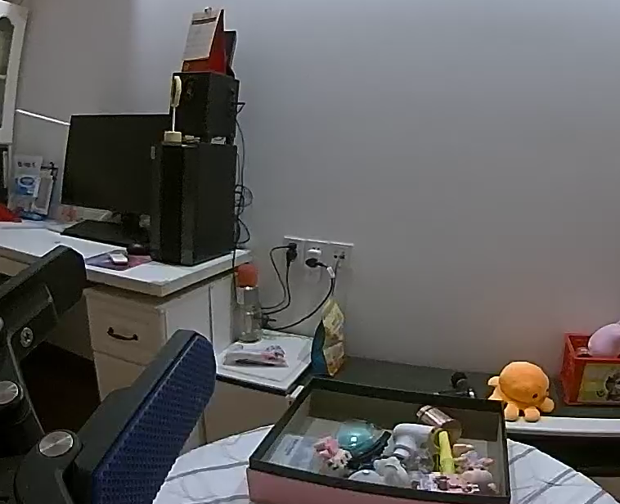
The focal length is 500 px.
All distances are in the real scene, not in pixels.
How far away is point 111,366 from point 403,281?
3.172 feet

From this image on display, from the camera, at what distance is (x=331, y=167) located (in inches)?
64.86

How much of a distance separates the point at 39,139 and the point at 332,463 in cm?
221.4

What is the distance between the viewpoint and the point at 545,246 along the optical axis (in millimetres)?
1453

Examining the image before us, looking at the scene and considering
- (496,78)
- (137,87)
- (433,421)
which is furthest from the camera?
(137,87)

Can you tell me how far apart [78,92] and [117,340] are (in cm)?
122.1

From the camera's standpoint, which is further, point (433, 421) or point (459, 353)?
point (459, 353)

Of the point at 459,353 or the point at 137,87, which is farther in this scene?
the point at 137,87

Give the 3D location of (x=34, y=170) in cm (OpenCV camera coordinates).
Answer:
(-133.5, -33.4, 213.6)

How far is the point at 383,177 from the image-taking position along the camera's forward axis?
62.73 inches

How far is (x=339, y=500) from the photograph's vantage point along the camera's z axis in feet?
1.60

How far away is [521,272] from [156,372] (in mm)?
1548

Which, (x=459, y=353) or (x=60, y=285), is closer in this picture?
(x=60, y=285)

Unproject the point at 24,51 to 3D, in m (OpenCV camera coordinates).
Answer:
(-1.522, -0.930, 2.140)

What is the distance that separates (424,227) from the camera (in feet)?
5.16

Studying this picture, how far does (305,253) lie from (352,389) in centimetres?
102.4

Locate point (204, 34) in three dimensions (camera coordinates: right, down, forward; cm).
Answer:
(-36.1, -66.6, 147.6)

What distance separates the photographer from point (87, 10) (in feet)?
6.42

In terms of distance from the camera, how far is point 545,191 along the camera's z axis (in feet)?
4.68

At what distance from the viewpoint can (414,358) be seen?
5.423 ft

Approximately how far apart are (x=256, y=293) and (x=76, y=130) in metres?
0.97

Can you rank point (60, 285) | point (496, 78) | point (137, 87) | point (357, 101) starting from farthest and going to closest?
point (137, 87), point (357, 101), point (496, 78), point (60, 285)

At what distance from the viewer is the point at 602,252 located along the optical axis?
54.80 inches
